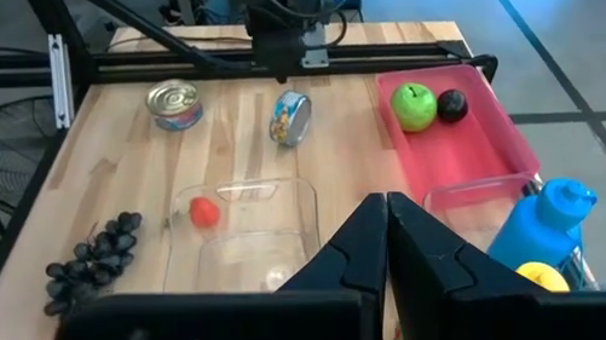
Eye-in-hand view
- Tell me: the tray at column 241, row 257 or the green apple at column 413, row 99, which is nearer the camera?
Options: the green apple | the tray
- the tray
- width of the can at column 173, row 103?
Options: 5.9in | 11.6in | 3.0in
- 3.0in
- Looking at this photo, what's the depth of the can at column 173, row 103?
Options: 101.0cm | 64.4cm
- 64.4cm
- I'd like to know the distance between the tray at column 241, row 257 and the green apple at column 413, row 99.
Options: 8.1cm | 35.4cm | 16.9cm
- 35.4cm
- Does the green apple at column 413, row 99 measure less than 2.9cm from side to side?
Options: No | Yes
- No
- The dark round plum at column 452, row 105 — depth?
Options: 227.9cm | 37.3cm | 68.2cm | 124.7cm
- 68.2cm
